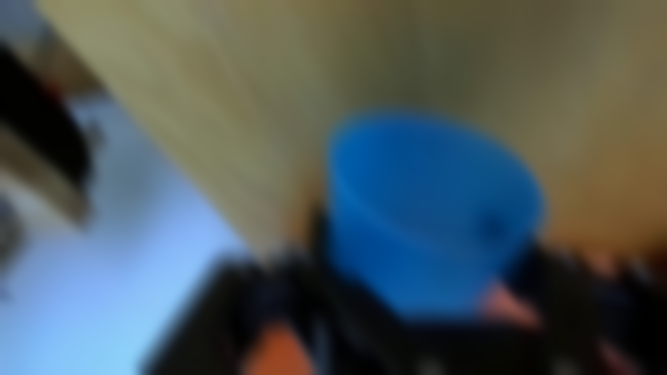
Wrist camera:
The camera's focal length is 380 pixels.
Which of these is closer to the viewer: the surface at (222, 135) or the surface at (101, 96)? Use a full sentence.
Of the surface at (101, 96) and the surface at (222, 135), the one nearer the lens is the surface at (222, 135).

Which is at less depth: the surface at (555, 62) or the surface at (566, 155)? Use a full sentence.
Of the surface at (555, 62) and the surface at (566, 155), the one in front from the camera's view is the surface at (555, 62).

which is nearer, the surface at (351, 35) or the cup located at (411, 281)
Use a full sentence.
Weighing the surface at (351, 35) against the cup located at (411, 281) for camera distance, the nearer is the cup located at (411, 281).

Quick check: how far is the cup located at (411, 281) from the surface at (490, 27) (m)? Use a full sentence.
The direct distance between the cup located at (411, 281) and the surface at (490, 27) works out to 0.095 metres.

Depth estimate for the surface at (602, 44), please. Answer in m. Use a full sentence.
The distance between the camera and the surface at (602, 44) comes out to 0.140 metres.

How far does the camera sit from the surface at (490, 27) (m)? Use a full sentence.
From the look of it, the surface at (490, 27) is 0.139 metres from the camera.

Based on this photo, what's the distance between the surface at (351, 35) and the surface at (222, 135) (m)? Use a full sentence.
Measured in 3D, the distance from the surface at (351, 35) to the surface at (222, 135) is 0.089 metres.

